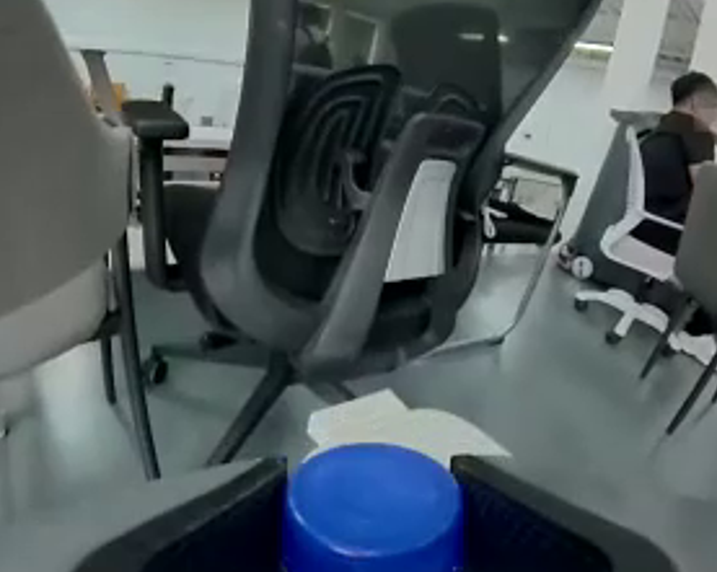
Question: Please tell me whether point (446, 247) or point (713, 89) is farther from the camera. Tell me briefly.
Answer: Of point (446, 247) and point (713, 89), the one sitting further away is point (713, 89).

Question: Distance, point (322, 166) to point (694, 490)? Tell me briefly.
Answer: Measured point to point, point (322, 166) and point (694, 490) are 128.1 centimeters apart.

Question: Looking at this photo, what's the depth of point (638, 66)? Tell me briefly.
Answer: The depth of point (638, 66) is 210.8 centimeters.

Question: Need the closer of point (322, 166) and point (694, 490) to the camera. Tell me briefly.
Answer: For point (322, 166) versus point (694, 490), closer to the camera is point (322, 166).

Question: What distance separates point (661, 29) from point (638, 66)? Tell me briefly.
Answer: The distance separating point (661, 29) and point (638, 66) is roughly 36.6 centimeters.

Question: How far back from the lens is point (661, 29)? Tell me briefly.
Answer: Measured from the camera, point (661, 29) is 200.1 centimeters away.

